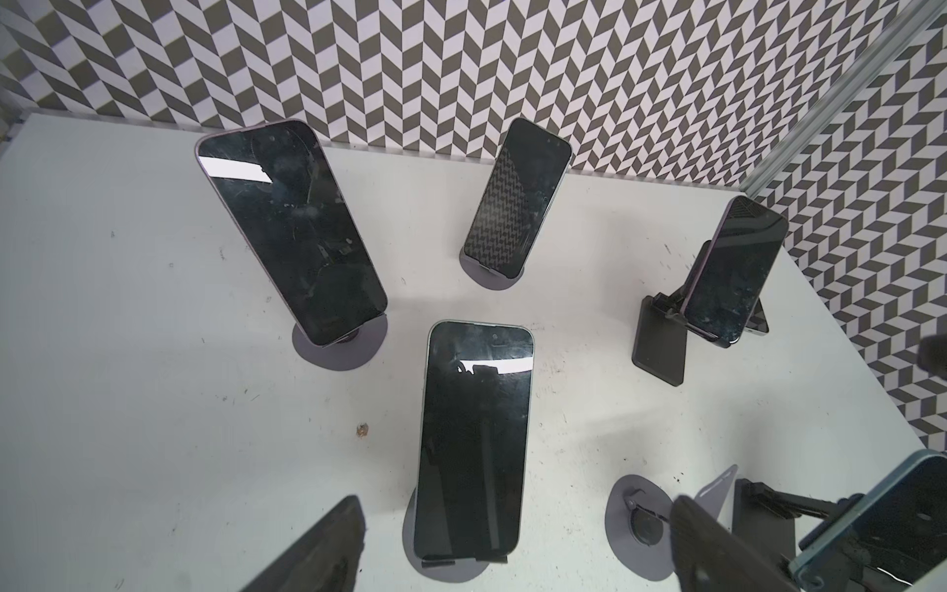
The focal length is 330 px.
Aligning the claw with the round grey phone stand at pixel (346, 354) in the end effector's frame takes 0.155 m left and 0.096 m down.
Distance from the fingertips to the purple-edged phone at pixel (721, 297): 0.381 m.
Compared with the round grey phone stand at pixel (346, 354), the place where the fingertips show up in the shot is lower.
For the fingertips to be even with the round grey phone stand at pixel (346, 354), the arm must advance 0.219 m.
